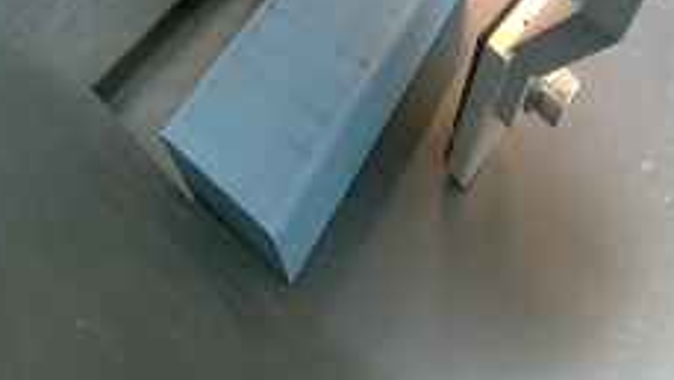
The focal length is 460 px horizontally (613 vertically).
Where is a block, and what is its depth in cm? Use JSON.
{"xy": [278, 134], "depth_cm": 11.3}
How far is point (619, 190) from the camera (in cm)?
12.5
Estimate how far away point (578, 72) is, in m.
0.143
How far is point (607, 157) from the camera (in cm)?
12.9
